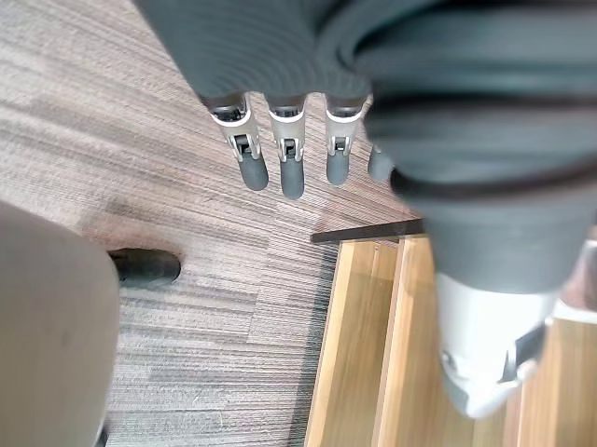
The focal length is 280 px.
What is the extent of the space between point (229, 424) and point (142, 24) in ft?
2.49

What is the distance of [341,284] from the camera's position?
567mm

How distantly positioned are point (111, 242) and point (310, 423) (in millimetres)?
481

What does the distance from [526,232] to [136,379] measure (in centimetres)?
59.6

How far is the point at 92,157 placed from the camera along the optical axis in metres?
0.47

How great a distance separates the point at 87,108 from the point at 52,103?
4.5 cm

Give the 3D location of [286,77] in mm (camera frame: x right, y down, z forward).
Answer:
(-5, -42, 76)

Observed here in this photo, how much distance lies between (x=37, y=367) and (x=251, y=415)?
20.97 inches

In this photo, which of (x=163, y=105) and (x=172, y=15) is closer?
(x=172, y=15)

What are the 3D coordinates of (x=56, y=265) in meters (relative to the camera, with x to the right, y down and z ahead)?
(-0.141, 0.019, 0.158)

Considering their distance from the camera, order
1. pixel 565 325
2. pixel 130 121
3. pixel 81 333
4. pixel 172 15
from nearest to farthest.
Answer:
pixel 172 15, pixel 81 333, pixel 565 325, pixel 130 121

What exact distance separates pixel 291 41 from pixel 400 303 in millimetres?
405

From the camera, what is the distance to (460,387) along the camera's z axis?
75 millimetres

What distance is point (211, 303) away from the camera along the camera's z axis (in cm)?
54.2

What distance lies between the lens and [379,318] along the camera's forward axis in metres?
0.59

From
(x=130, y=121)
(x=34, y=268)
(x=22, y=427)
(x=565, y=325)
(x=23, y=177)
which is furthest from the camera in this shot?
(x=130, y=121)

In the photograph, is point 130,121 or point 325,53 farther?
point 130,121

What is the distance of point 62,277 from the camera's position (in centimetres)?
16.0

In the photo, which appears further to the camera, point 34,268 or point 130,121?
point 130,121

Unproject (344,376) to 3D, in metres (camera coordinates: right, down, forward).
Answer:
(0.074, 0.282, 0.547)

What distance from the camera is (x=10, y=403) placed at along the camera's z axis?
0.375 feet

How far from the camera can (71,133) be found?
0.45 m

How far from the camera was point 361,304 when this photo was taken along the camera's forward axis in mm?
576
